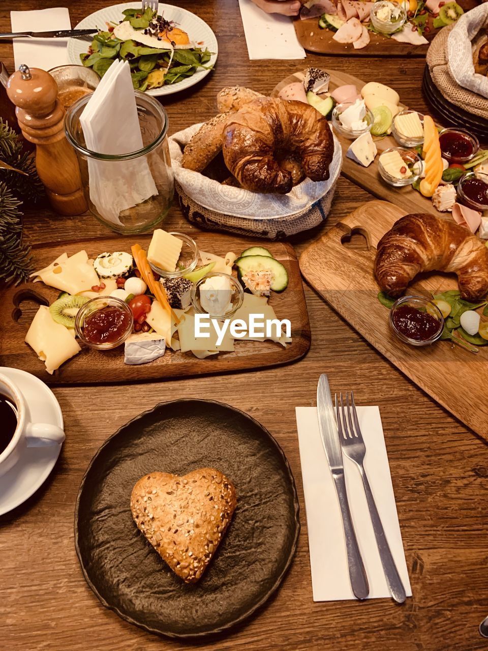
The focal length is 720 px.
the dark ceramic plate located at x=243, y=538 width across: 21.7 cm
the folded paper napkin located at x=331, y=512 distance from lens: 68.3 cm
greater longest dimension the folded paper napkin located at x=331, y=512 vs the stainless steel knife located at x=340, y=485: The stainless steel knife
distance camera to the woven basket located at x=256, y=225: 81.1 cm
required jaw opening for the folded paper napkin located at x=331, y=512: 8.5 cm
